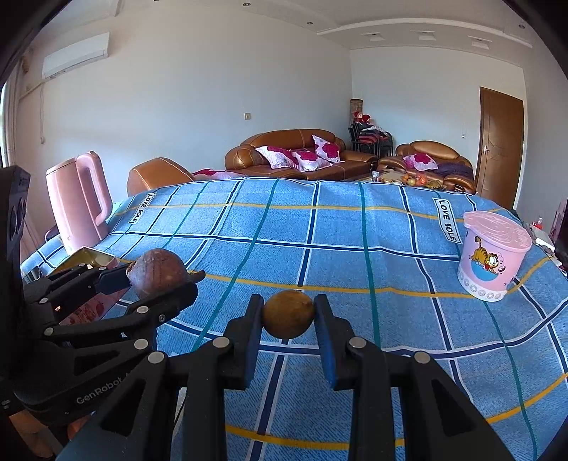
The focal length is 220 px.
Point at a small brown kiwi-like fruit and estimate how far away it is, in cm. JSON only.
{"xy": [288, 312], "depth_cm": 10.3}
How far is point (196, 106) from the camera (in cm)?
195.7
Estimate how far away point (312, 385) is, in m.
0.135
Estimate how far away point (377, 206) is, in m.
0.318
